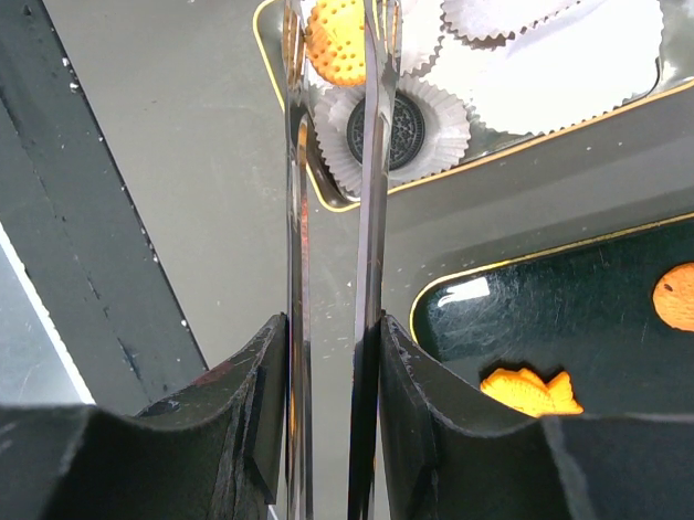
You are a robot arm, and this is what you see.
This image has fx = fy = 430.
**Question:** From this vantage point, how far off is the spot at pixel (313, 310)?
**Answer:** It's roughly 31.3 cm from the lens.

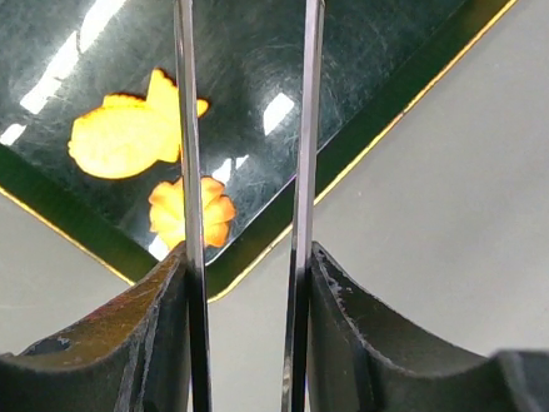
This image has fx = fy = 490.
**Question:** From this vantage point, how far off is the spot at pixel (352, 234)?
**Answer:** It's roughly 27.1 cm from the lens.

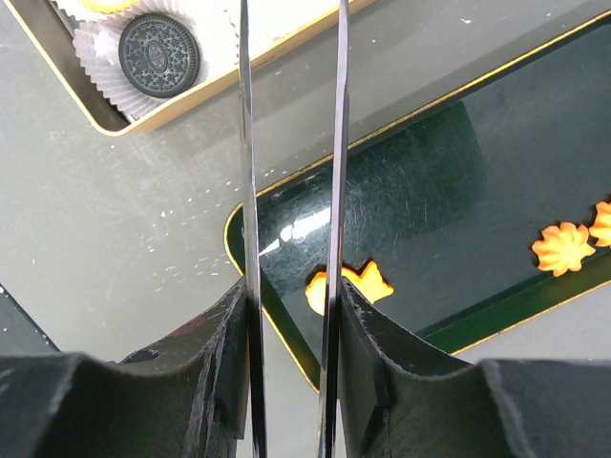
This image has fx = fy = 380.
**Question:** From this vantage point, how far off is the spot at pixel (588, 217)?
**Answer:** It's roughly 28.1 cm from the lens.

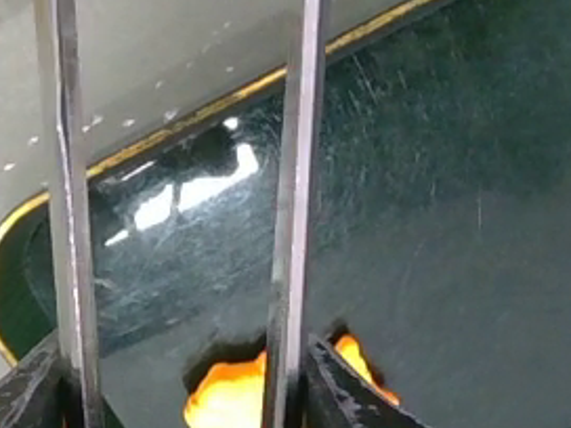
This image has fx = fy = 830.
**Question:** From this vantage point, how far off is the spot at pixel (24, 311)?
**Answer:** It's roughly 22.6 cm from the lens.

